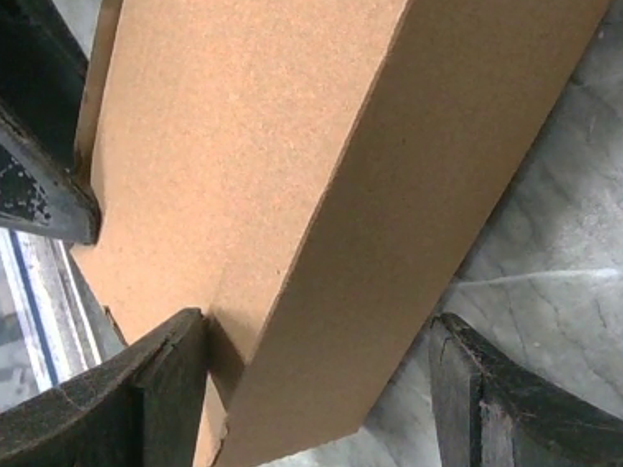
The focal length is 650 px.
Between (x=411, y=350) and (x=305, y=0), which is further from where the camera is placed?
(x=411, y=350)

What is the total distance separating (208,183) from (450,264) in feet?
0.193

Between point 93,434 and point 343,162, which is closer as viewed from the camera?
point 93,434

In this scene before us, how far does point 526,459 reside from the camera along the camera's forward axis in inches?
2.92

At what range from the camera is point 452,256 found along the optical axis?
149mm

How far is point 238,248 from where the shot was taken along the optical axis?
13.5 centimetres

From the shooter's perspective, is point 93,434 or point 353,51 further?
point 353,51

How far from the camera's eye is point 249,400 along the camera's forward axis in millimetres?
142

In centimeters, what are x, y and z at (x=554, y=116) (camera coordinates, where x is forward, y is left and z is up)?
(13.6, -5.2, 2.5)

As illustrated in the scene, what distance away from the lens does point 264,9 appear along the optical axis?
0.404 ft

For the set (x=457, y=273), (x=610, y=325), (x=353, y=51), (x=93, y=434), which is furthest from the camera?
(x=457, y=273)

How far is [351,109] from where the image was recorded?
10.6cm

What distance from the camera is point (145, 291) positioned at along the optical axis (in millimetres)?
170

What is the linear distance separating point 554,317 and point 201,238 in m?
0.080

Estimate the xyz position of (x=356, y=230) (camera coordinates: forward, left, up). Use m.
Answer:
(0.124, -0.009, 0.001)

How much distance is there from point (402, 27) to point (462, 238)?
0.062 m

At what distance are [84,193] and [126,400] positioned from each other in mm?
106

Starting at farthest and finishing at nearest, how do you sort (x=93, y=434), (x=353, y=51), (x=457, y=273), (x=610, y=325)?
(x=457, y=273), (x=610, y=325), (x=353, y=51), (x=93, y=434)

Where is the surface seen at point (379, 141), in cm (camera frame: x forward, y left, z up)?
(11.1, -1.2, 1.6)

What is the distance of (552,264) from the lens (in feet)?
0.459

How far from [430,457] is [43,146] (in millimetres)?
146

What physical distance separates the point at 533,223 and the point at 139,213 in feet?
0.320

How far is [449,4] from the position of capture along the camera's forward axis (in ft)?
0.327
